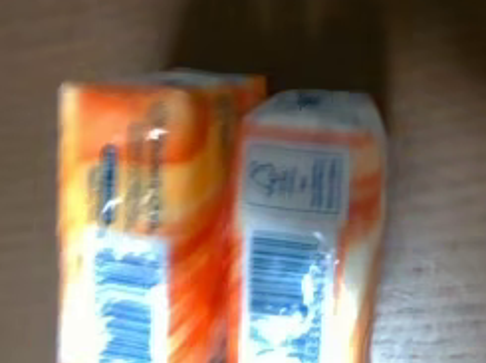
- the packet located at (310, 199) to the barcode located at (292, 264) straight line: 1 centimeter
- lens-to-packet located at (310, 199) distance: 11 centimeters
